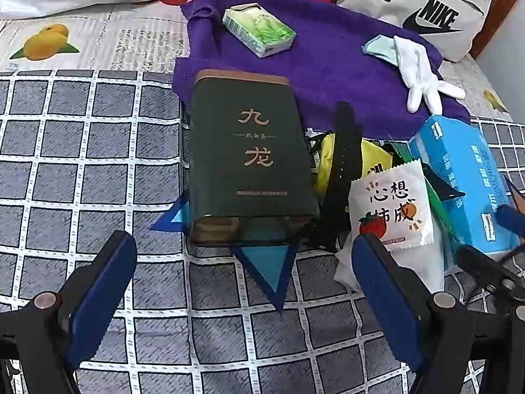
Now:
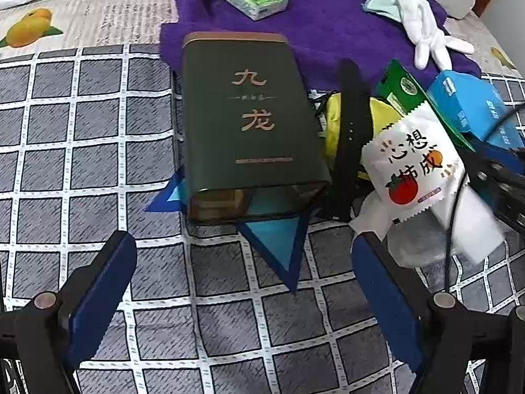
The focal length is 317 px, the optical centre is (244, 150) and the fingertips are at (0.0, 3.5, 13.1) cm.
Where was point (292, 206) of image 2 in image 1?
[283, 235]
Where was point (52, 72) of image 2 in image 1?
[69, 91]
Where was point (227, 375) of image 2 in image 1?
[216, 382]
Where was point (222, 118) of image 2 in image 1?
[227, 152]
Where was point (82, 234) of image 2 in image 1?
[89, 245]
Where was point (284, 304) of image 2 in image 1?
[270, 322]
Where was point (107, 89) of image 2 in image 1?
[120, 113]
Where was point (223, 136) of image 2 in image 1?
[227, 169]
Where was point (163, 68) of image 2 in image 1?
[173, 98]
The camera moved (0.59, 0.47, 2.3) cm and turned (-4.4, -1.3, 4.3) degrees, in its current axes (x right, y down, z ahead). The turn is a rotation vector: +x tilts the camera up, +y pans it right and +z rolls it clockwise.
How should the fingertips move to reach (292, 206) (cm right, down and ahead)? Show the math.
Same point in image 1: (283, 235)
Lens distortion: small
Without the rotation = (283, 235) rotated by (4.4, 1.3, -4.3) degrees = (295, 206)
Shift in x = 295 − 292 = 3 px, too small to triangulate
Estimated depth ≈ 20.1 cm
Right of the camera = (x − centre x) × depth ÷ focal length = (292 − 244) × 20.1 ÷ 317 = 3.0 cm
Down from the camera = (y − centre y) × depth ÷ focal length = (206 − 150) × 20.1 ÷ 317 = 3.6 cm
Offset = (right, down, depth) − fingertips = (3.0, 3.6, 20.1) − (0.0, 3.5, 13.1) = (3.0, 0.1, 7.0) cm
Would closing now pinch that exact spot? no
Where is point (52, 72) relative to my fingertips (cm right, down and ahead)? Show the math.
Same point in image 1: (69, 91)
Lens distortion: too large to triangulate
Estimated depth ≈ 22.9 cm
Right of the camera ≈ -16.4 cm
Down from the camera ≈ -6.7 cm
Offset = (right, down, depth) − fingertips = (-16.4, -6.7, 22.9) − (0.0, 3.5, 13.1) = (-16.4, -10.2, 9.8) cm
Would closing now pinch that exact spot? no
